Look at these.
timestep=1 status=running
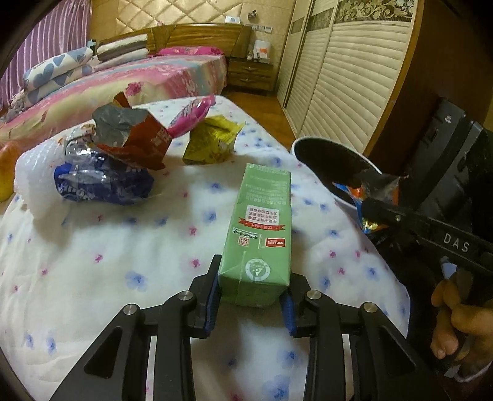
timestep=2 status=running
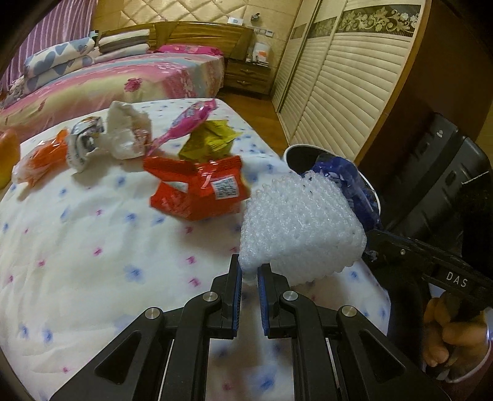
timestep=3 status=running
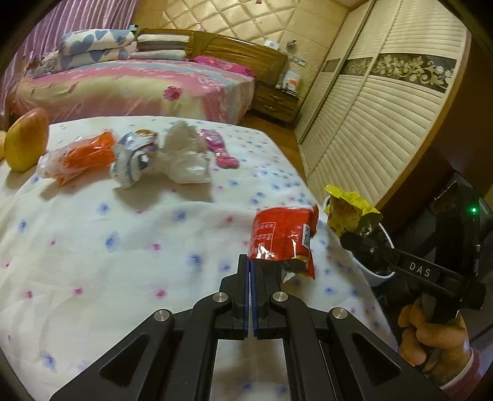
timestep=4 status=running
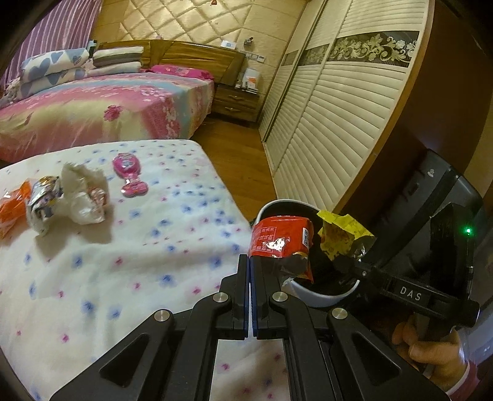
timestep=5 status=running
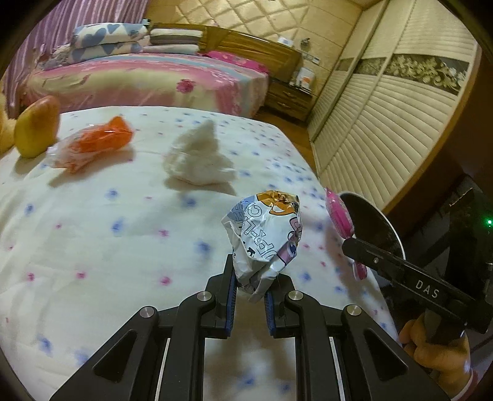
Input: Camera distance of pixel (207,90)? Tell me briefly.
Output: Its depth is about 52.1 cm.
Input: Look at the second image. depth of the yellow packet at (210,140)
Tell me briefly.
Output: It's 17.3 cm away.
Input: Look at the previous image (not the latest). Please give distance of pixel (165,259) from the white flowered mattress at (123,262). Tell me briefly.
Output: 4.3 cm
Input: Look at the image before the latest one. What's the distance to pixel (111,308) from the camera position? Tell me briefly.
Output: It's 11.2 cm away.
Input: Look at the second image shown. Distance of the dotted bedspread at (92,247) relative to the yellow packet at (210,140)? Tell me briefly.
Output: They're about 14.7 cm apart.
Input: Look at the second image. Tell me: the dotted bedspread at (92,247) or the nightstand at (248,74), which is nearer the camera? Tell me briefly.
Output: It looks like the dotted bedspread is nearer.
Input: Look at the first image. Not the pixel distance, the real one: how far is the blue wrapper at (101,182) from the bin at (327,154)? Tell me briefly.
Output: About 39.2 cm, straight-line.
